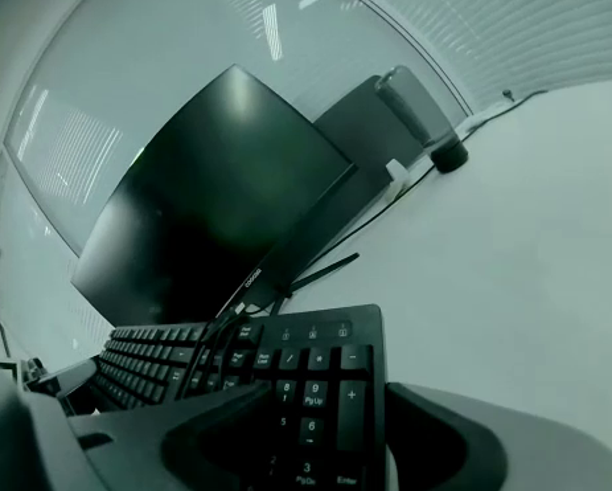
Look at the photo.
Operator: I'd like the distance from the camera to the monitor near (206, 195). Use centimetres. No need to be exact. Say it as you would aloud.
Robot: thirty-seven centimetres
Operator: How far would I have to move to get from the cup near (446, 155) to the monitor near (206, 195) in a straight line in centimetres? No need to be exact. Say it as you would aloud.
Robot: forty-five centimetres
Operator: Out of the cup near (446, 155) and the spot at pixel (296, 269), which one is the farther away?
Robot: the spot at pixel (296, 269)
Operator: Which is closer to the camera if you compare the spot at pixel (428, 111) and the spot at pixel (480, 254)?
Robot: the spot at pixel (480, 254)
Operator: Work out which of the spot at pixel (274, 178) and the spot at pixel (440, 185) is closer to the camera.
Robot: the spot at pixel (440, 185)
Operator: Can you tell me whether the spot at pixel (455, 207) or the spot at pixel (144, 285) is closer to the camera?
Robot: the spot at pixel (455, 207)
